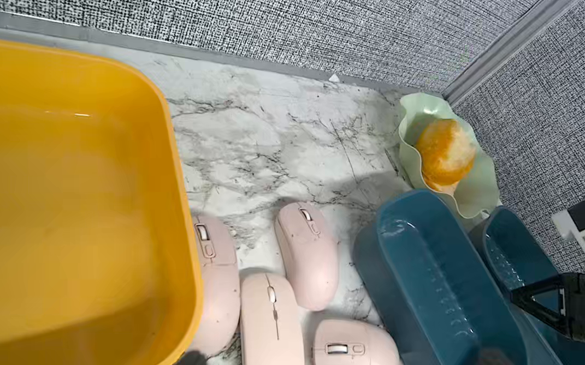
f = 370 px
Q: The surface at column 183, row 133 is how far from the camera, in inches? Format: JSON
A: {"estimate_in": 15.7}
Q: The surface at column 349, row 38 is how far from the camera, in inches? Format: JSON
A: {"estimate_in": 22.8}
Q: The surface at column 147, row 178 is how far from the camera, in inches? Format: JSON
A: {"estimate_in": 13.3}
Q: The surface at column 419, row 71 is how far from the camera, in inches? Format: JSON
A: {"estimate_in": 28.1}
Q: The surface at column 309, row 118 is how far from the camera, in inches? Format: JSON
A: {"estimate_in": 20.3}
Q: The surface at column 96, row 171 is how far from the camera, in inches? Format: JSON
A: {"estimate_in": 13.3}
